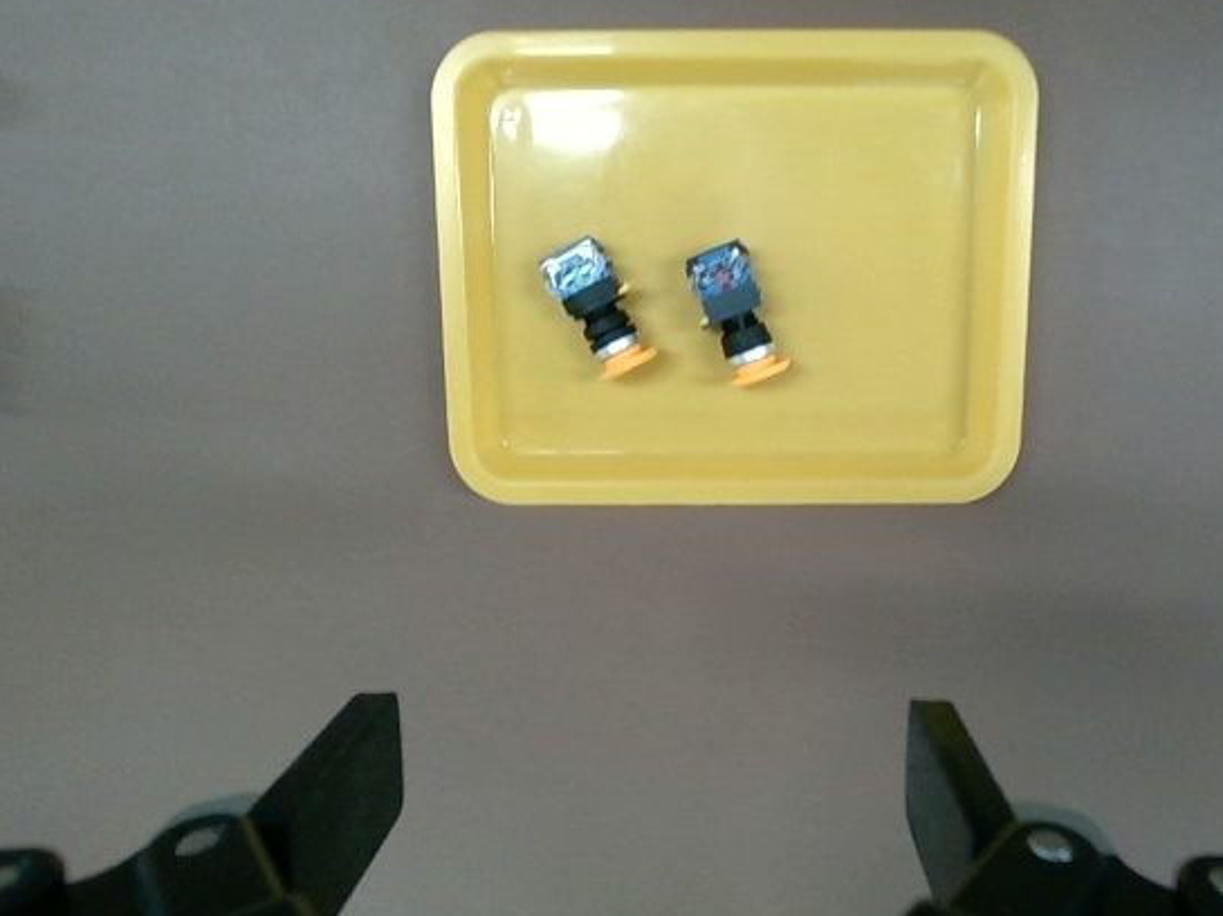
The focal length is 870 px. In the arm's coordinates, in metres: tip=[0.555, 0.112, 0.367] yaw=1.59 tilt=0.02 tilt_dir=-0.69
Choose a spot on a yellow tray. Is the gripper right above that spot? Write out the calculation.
Yellow tray: at (734, 481)
Where the gripper would land: (705, 419)
Offset right in the picture ≈ 0.017 m
Offset up in the picture ≈ -0.033 m
Picture right, in the arm's axes = (cos(yaw), sin(yaw)) = (cos(1.59), sin(1.59)) = (-0.019, 1.000)
Picture up, in the arm's axes = (-sin(yaw), cos(yaw)) = (-1.000, -0.019)
Move = offset right × picture right + offset up × picture up = 0.017 × (-0.019, 1.000) + (-0.033) × (-1.000, -0.019) = (0.033, 0.018) m
Target = tip + move = (0.555, 0.112) + (0.033, 0.018) = (0.588, 0.130) m
Length of the move = √(0.033² + 0.018²) = 0.038 m
Lined up (within 0.02 m)? 0.038 ≥ 0.02, so no
